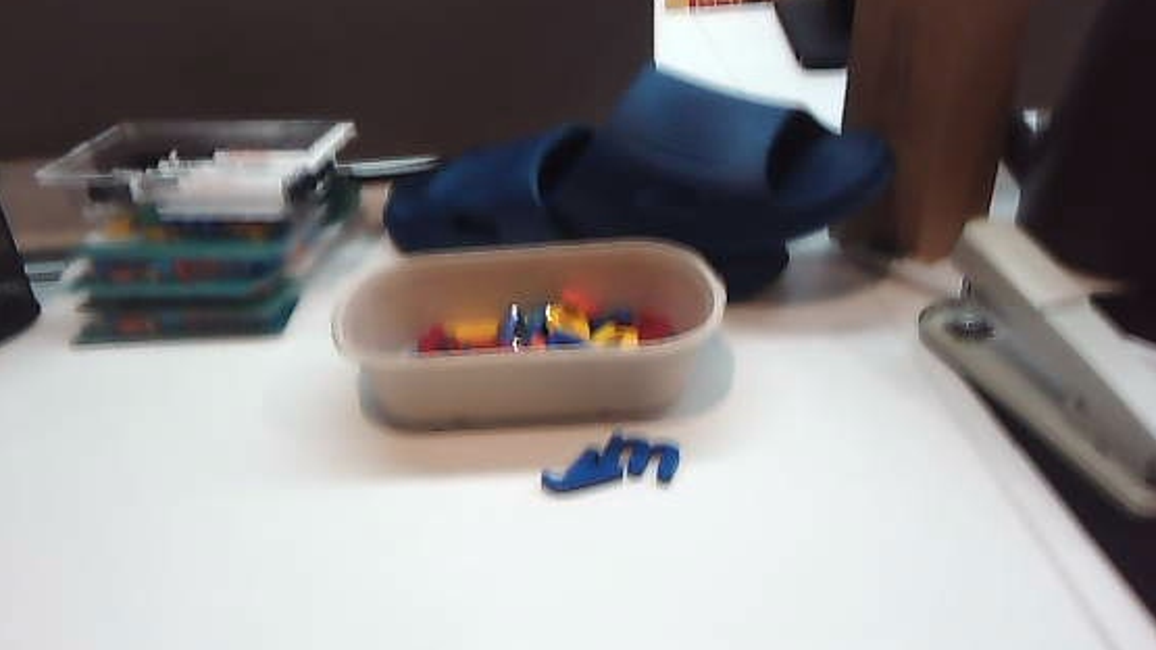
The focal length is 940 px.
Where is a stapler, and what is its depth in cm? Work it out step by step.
Location: (1059, 371)
Opposite edges: (1024, 419), (1106, 319)
Size in pixels = sqrt((1106 - 1024)^2 + (419 - 319)^2) = 129 px
True size ≈ 5.4 cm
Distance = focal length * true size / size in pixels = 940 * 5.4 / 129 = 39.3 cm
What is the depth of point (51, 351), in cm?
57.1
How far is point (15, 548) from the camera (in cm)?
41.5
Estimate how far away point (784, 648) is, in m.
0.333
